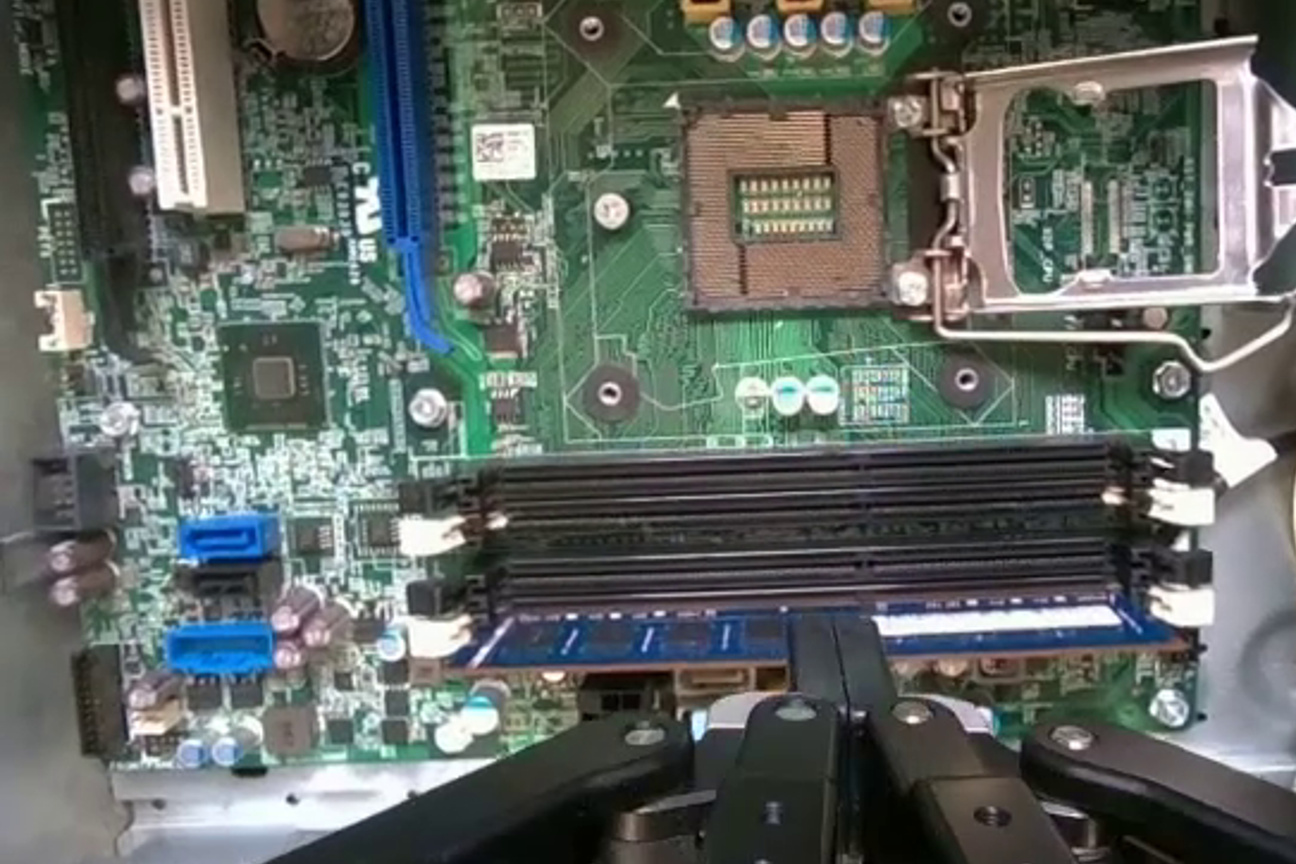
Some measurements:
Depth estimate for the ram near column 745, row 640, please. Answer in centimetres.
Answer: Close to 18.4 cm.
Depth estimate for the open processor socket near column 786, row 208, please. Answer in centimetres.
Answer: Close to 19.5 cm.
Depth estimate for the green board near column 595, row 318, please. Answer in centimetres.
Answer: Close to 19.8 cm.
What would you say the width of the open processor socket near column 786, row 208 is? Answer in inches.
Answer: Close to 1.6 in.
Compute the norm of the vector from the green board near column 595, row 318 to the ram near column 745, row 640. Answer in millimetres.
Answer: Close to 73 mm.
